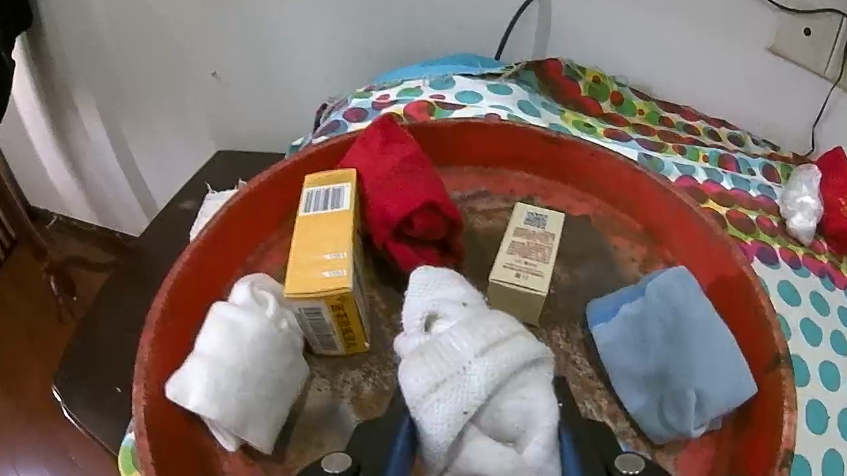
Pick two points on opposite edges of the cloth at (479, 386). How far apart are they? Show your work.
Real size ≈ 4.0 cm
Edges: (403, 394), (552, 380)
Size in pixels = √((552 - 403)² + (394 - 380)²) = 150 px
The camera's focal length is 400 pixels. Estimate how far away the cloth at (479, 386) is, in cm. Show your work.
Depth = focal length × real size / size in pixels = 400 × 4.0 / 150 = 10.7 cm
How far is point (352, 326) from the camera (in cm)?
17.4
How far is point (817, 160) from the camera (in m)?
0.362
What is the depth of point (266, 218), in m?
0.231
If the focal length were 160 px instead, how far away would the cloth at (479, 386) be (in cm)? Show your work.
Depth = focal length × real size / size in pixels = 160 × 4.0 / 150 = 4.3 cm
